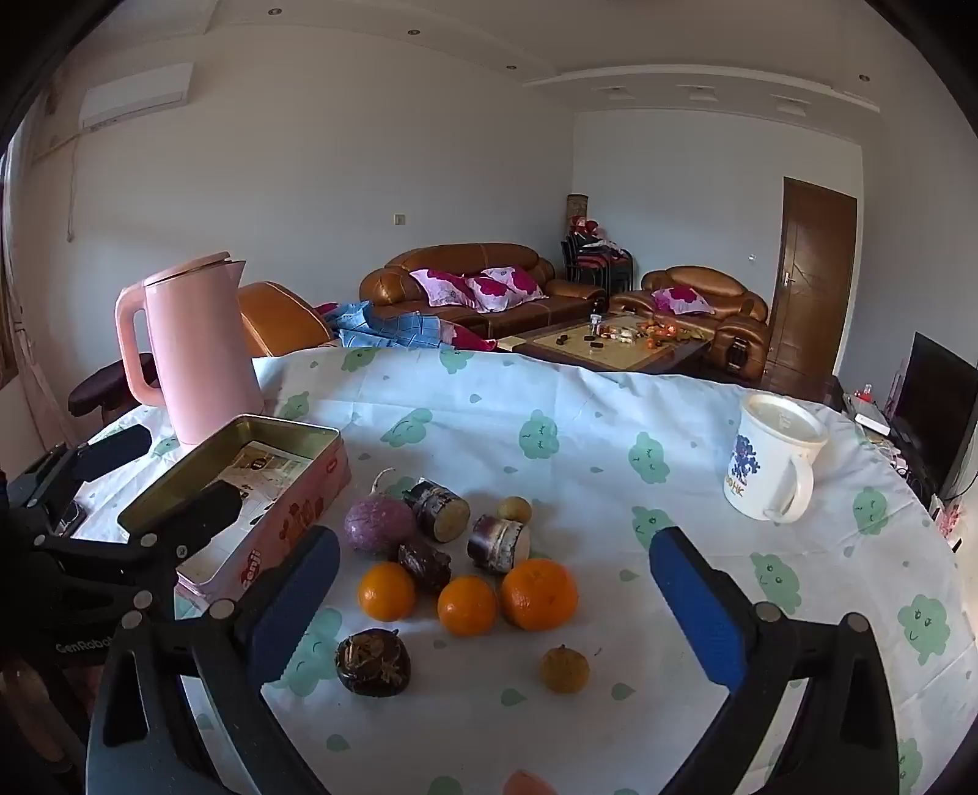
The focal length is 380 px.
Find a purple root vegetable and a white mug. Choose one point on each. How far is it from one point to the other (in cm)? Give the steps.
Purple root vegetable: pixel (379, 526), depth ~ 23.2 cm
White mug: pixel (774, 465), depth ~ 25.5 cm
Difference in the image plane ~ 31.8 cm
Depth difference = 25.5 - 23.2 = 2.3 cm
Total distance = sqrt(difference in the image plane**2 + depth difference**2) = sqrt(31.8**2 + 2.3**2) = 31.9 cm
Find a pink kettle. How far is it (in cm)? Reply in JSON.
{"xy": [195, 348], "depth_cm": 32.1}
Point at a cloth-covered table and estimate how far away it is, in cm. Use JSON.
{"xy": [549, 392], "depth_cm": 42.3}
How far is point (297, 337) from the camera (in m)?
1.19
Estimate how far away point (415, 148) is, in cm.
244.3
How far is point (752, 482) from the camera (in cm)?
27.7
